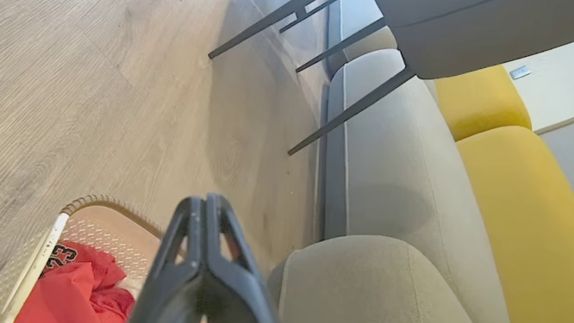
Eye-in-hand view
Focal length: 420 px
what is distance of the spot at pixel (407, 208) to the camera
44.6 inches
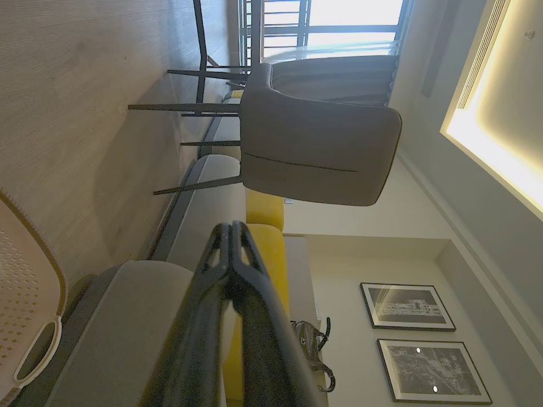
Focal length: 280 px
what is distance of the spot at pixel (93, 241) to the camera
29.5 inches
